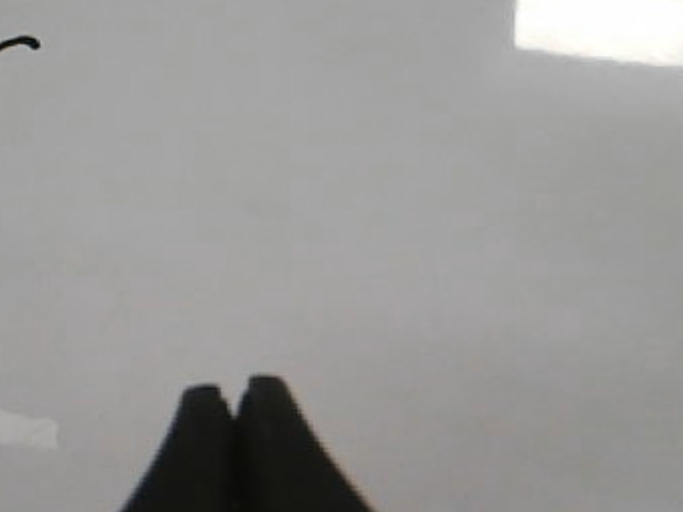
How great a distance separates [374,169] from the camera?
269mm

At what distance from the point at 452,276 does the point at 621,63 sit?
0.069m

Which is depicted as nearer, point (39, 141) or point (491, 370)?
point (491, 370)

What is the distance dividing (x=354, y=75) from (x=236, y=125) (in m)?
0.038

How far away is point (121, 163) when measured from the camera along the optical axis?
293 millimetres

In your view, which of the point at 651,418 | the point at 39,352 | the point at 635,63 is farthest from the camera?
the point at 39,352

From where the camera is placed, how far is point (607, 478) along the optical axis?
0.235 metres

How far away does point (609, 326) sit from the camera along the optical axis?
0.243m

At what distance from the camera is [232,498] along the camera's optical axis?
0.090 m

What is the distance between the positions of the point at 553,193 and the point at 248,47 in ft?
0.328

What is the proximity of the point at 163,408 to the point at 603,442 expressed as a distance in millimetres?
112

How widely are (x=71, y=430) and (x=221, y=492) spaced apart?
19.9 cm

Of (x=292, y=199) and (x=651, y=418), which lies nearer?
(x=651, y=418)

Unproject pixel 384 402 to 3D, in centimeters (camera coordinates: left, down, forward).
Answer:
(-1.1, 3.7, 25.3)

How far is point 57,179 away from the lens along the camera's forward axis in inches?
11.74

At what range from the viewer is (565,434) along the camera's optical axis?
0.786 feet

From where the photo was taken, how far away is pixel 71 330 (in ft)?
0.928

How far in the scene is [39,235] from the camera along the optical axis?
295 mm

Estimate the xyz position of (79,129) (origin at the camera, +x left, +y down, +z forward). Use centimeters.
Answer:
(8.2, -4.0, 30.0)

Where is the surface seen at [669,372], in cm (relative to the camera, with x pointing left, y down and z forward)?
(-7.4, 2.6, 23.7)

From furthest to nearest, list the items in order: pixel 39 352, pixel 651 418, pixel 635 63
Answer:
pixel 39 352, pixel 635 63, pixel 651 418

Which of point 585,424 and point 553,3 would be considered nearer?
point 585,424
